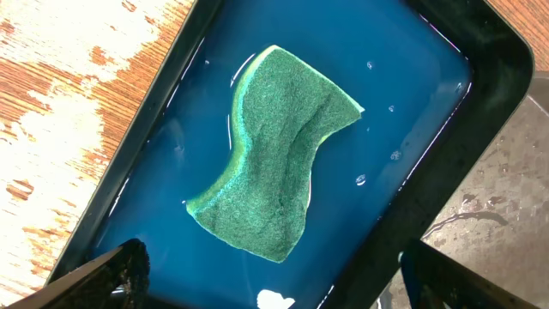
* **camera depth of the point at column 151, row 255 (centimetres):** 19.0
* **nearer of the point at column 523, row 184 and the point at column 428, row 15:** point at column 428, row 15
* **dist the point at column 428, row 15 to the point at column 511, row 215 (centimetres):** 19.8
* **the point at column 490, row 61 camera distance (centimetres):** 17.9
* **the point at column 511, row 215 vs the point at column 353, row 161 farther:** point at column 511, row 215
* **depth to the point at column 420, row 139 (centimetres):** 20.6
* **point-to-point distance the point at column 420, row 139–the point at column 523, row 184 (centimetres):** 12.1
